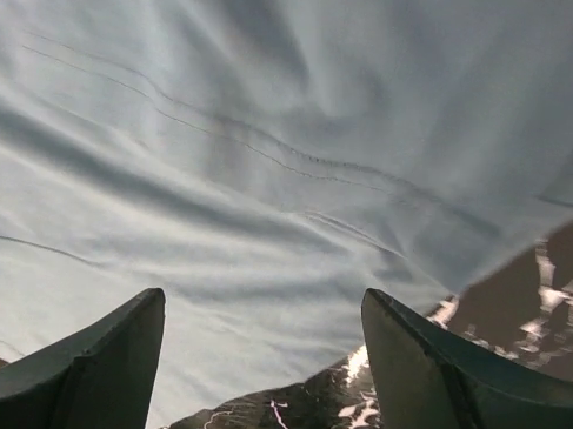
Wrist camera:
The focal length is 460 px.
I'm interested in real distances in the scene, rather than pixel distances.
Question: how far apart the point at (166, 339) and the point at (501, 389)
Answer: ~22.8 centimetres.

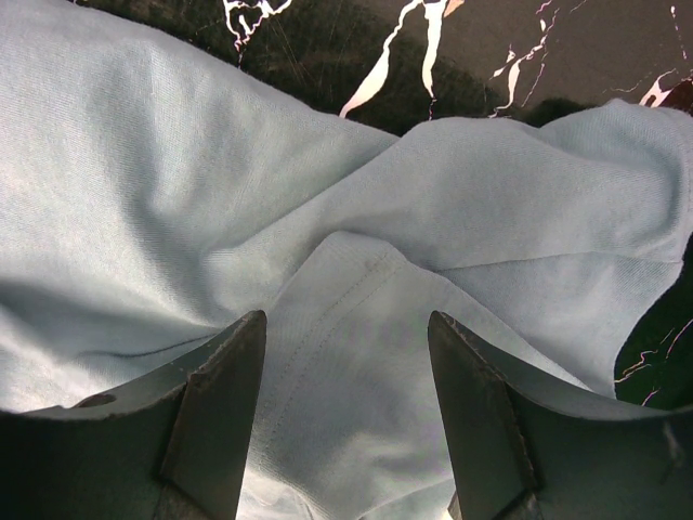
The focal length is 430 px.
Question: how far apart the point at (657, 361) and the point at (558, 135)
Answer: ~13.2 centimetres.

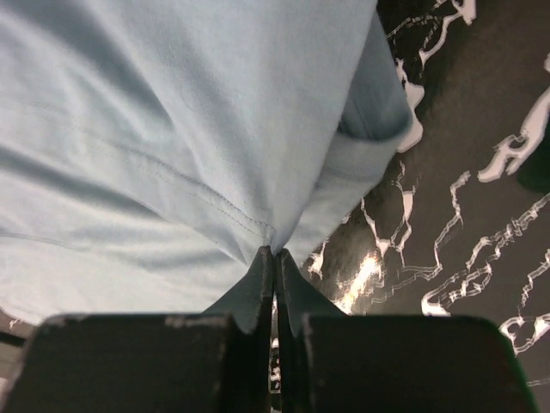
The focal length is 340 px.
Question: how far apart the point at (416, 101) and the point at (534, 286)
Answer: ~13.4 centimetres.

